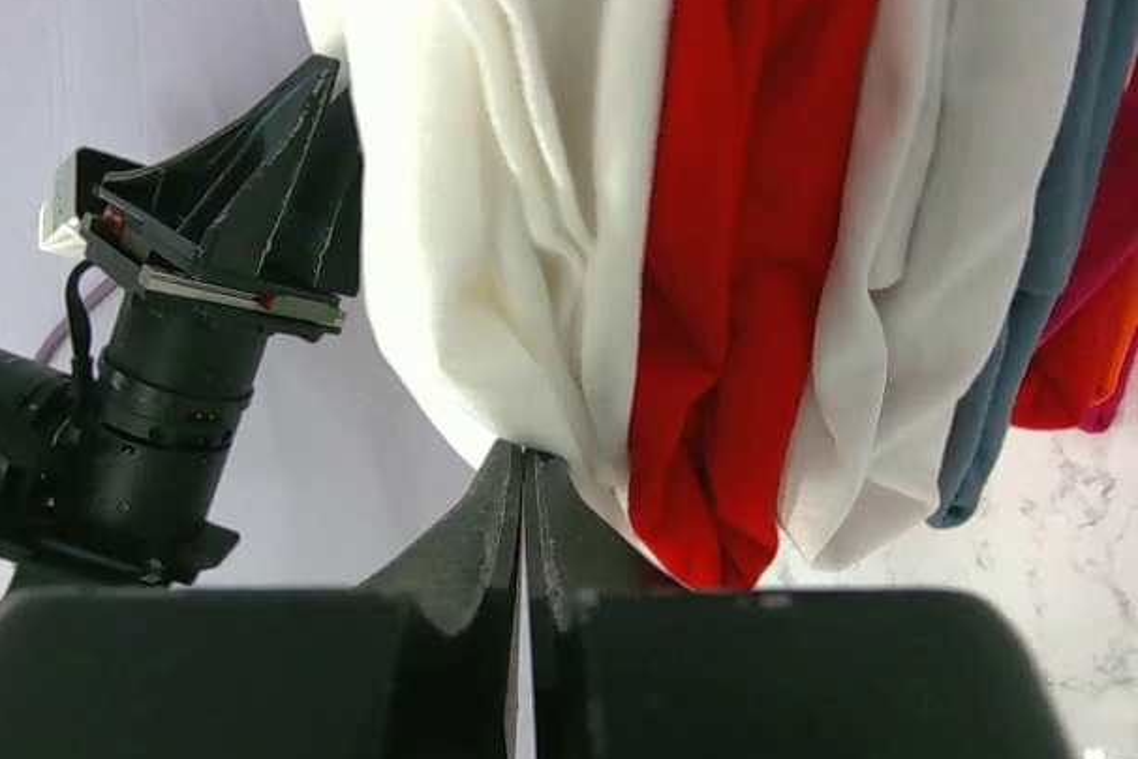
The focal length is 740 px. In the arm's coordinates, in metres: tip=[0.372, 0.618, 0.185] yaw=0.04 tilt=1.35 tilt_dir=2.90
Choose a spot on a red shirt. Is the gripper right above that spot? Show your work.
Red shirt: at (763, 179)
Going straight down, the gripper lands at: (1091, 355)
Gap right in the picture ≈ 0.009 m (as if seen from straight overhead; perspective puts the point's pixel left of the landing spot)
Gap up in the picture ≈ 0.058 m
Picture right, in the arm's axes = (cos(yaw), sin(yaw)) = (cos(0.04), sin(0.04)) = (0.999, 0.040)
Picture up, in the arm's axes = (-sin(yaw), cos(yaw)) = (-0.040, 0.999)
Move = gap right × picture right + gap up × picture up = 0.009 × (0.999, 0.040) + 0.058 × (-0.040, 0.999) = (0.007, 0.058) m
New position = tip + move = (0.372, 0.618) + (0.007, 0.058) = (0.379, 0.676) m
Length of the move = √(0.007² + 0.058²) = 0.058 m
Lined up (within 0.02 m)? 0.058 ≥ 0.02, so no
